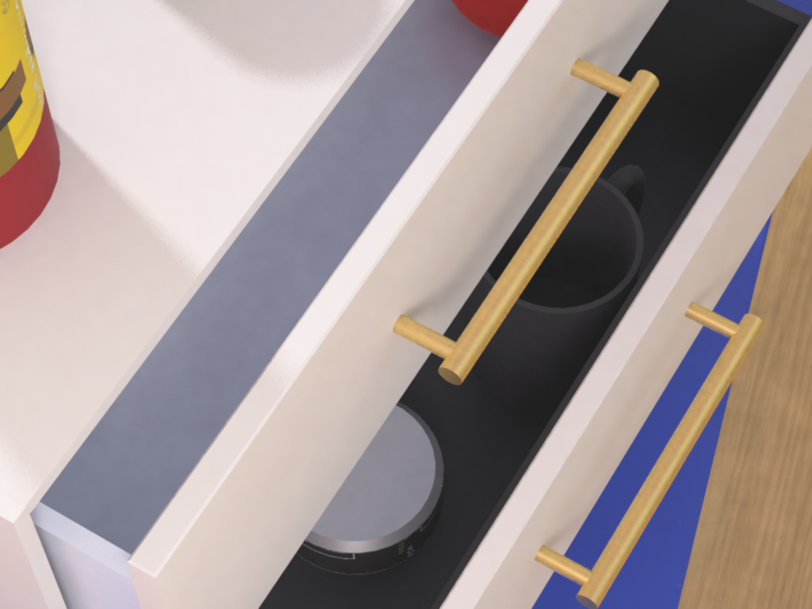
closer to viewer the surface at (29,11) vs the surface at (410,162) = the surface at (29,11)
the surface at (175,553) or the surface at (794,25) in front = the surface at (175,553)
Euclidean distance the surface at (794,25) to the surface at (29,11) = 407 millimetres
